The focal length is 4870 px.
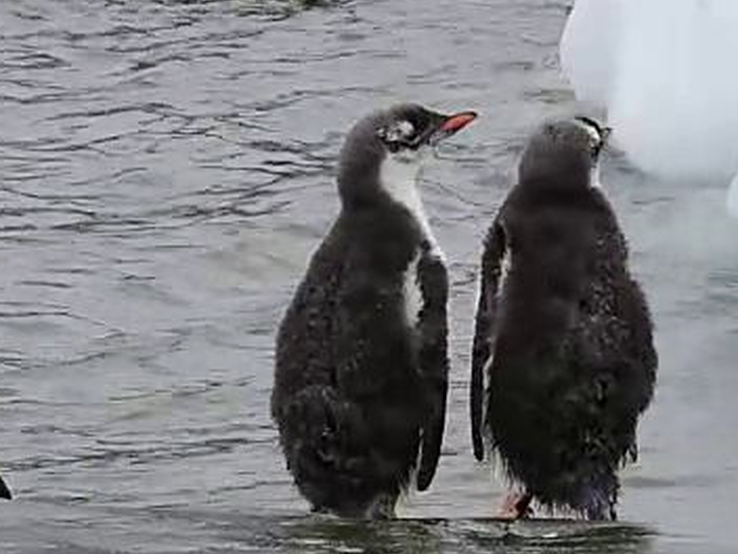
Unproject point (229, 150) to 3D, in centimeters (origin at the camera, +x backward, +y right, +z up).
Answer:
(-2291, -66, 60)

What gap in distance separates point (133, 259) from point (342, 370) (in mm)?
7966

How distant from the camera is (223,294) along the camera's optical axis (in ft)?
60.8

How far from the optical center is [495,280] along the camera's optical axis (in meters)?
12.0

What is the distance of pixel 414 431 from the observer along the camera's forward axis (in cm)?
1158

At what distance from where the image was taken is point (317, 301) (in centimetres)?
1164

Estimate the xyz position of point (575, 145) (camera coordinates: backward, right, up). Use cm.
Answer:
(-1214, 51, 33)

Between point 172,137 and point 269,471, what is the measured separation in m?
9.37

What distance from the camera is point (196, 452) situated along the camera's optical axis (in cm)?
1474

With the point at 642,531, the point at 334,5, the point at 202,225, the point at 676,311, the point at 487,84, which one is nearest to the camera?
the point at 642,531

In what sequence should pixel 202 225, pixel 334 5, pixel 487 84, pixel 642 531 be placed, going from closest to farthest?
pixel 642 531
pixel 202 225
pixel 487 84
pixel 334 5

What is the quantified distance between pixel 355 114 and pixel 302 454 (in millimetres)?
12502

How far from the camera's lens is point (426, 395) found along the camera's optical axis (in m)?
11.6

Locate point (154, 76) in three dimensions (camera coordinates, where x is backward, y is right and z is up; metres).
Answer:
(-26.29, -1.16, 1.08)

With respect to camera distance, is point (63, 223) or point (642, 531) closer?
point (642, 531)

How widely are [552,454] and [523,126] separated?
11.5 meters

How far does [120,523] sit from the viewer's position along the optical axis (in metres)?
9.85

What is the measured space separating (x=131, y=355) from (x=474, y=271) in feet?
6.17

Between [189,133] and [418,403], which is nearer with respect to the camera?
[418,403]

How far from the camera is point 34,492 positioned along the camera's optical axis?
13.8 meters

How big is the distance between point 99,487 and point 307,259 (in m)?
5.35

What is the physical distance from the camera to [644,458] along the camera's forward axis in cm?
1404

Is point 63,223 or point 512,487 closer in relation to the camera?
point 512,487
